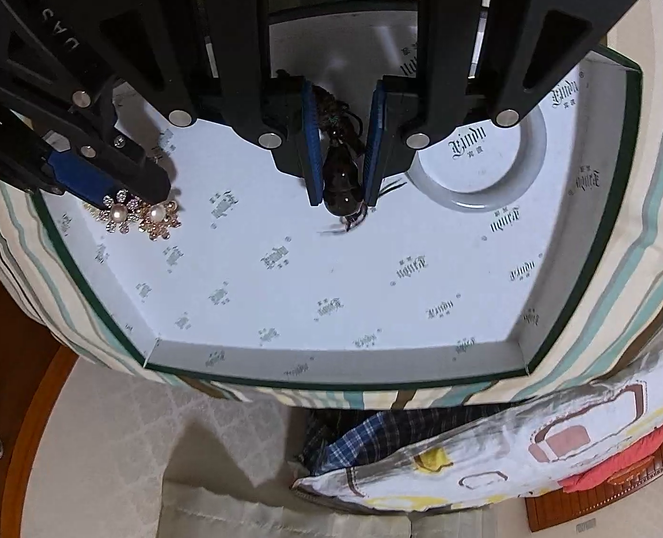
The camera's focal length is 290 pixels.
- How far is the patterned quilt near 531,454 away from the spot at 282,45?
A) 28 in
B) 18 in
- A)
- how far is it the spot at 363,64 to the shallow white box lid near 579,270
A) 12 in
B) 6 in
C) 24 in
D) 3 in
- B)
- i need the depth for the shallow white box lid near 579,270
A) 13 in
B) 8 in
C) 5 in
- C)
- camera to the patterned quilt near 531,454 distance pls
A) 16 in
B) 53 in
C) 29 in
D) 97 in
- A)
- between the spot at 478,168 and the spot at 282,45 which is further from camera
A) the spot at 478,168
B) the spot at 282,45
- A)
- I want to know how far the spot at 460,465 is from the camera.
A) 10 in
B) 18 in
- B)
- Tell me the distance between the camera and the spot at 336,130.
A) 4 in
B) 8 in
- A)
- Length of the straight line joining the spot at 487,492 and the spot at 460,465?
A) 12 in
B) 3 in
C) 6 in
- A)
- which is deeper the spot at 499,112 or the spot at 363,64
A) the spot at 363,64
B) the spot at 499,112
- A)
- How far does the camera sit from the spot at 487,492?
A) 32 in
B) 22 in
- B)
